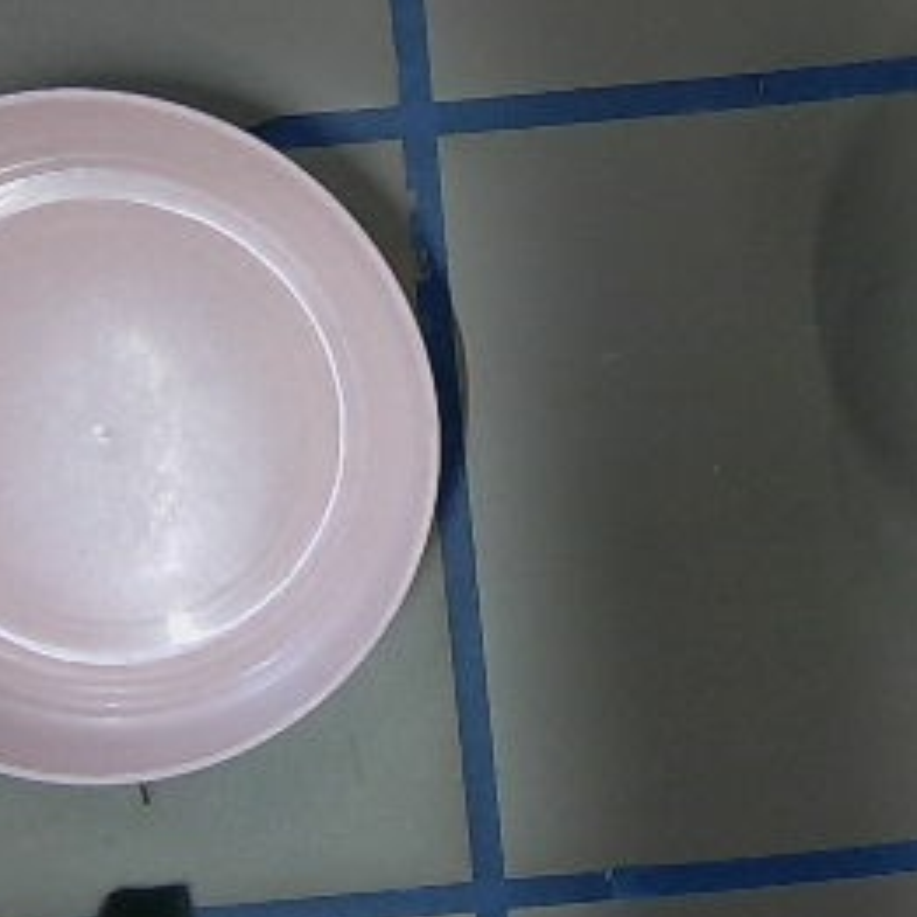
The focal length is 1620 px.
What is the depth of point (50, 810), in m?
0.504
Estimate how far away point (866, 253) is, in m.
0.484
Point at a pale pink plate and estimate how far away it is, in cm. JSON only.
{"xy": [82, 404], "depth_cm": 48.5}
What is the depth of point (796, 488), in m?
0.493
